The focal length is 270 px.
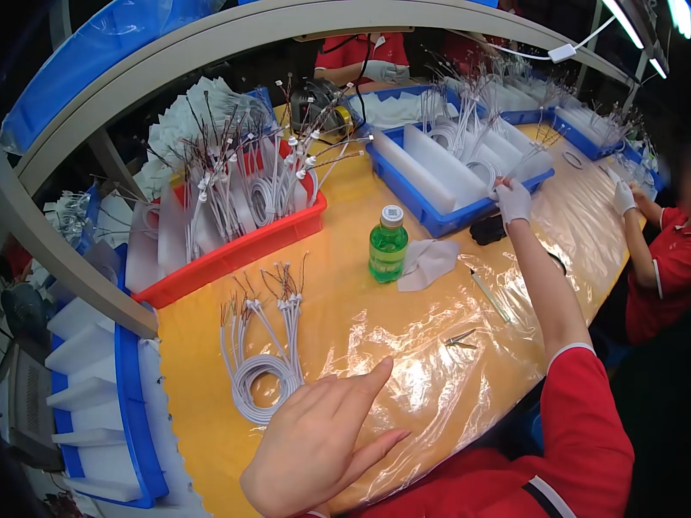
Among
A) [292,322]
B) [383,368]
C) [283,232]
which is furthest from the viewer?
[283,232]

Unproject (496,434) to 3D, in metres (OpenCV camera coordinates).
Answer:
(0.293, 0.352, 0.383)

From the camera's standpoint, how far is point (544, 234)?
0.489 m

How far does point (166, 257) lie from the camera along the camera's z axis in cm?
41.5

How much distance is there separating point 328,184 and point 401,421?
0.517 meters

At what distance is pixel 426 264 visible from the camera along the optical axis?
0.455 meters

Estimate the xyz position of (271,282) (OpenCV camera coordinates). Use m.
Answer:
(-0.136, 0.042, 0.476)

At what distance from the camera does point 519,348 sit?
36.3 cm

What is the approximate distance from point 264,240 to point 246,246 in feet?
0.111

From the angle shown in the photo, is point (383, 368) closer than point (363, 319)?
Yes

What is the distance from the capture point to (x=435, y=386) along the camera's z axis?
1.167 ft

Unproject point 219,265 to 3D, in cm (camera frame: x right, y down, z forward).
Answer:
(-23.8, 1.1, 46.2)

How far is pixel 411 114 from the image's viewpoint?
75.8 cm

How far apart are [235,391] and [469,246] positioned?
1.584 feet

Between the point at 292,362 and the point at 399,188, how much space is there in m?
0.390

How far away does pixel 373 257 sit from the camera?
0.411 meters

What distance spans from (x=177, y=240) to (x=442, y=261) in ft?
1.687

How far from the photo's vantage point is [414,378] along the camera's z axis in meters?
0.358

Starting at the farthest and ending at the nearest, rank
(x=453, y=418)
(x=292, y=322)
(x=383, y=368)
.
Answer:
(x=292, y=322), (x=453, y=418), (x=383, y=368)

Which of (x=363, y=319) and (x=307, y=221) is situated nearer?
(x=363, y=319)

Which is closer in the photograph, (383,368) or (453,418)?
(383,368)

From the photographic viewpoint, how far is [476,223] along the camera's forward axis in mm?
504

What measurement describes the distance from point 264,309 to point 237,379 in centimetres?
14.2
